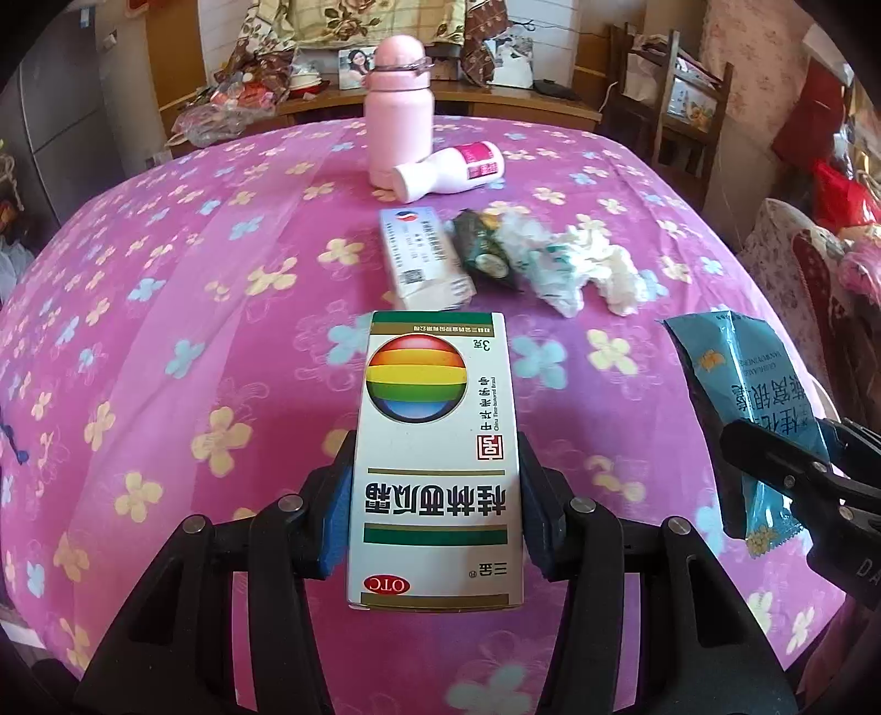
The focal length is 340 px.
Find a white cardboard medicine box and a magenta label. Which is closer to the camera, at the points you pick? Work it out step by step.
White cardboard medicine box: pixel (435, 457), depth ≈ 9.7 cm
Magenta label: pixel (479, 154), depth ≈ 28.8 cm
Compare the depths: 9.7 < 28.8
Answer: white cardboard medicine box
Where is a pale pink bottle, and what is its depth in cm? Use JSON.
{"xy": [400, 110], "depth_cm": 25.0}
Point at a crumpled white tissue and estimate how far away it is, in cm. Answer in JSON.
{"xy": [595, 264], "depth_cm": 22.0}
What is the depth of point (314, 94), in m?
0.962
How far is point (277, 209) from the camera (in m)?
0.303
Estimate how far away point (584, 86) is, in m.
1.114
